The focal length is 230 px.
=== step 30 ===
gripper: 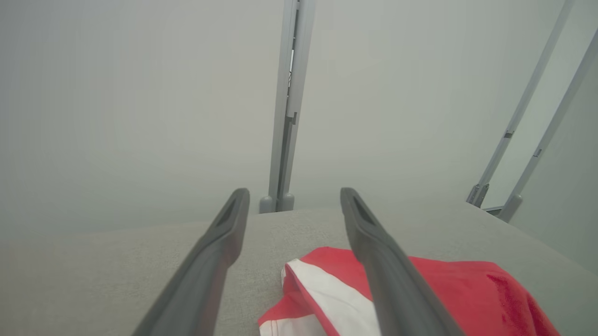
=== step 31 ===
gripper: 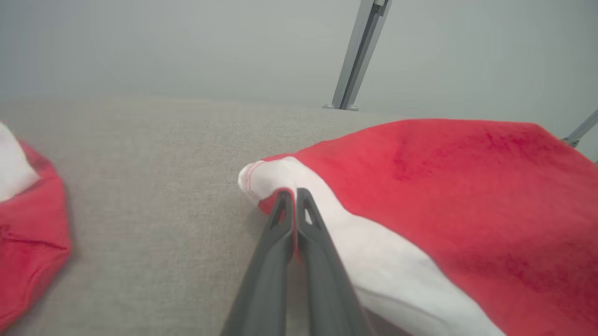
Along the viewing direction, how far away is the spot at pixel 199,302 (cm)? 13.4
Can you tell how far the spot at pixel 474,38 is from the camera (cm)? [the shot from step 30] 70.0
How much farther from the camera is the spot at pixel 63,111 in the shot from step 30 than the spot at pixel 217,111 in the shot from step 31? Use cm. 15.2
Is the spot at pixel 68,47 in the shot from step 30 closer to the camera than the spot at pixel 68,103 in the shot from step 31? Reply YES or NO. NO
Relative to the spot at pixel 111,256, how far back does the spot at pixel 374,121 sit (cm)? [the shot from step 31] 19.9
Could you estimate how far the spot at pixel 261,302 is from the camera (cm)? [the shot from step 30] 25.3
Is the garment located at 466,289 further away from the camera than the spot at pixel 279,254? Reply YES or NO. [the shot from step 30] NO
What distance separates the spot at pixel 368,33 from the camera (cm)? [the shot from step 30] 59.4
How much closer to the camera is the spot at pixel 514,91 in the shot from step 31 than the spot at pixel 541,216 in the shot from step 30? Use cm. 23.5
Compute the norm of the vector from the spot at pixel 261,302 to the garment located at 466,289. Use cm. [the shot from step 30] 19.8
